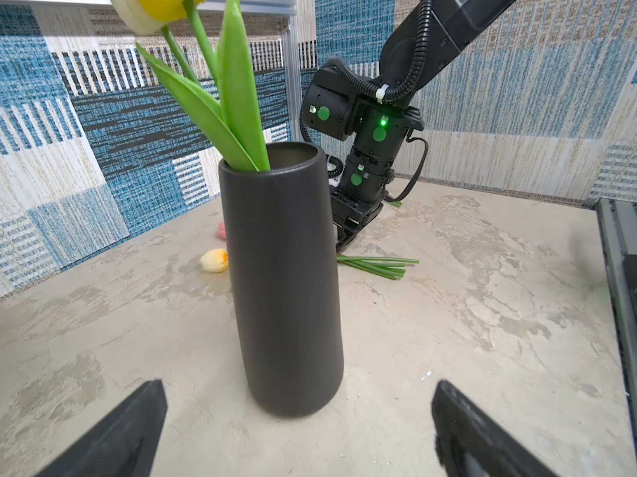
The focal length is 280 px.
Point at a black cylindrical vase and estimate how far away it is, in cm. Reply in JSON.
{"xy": [276, 202], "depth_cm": 16.1}
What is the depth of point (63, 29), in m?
0.45
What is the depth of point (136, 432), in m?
0.08
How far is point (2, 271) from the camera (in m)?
0.46
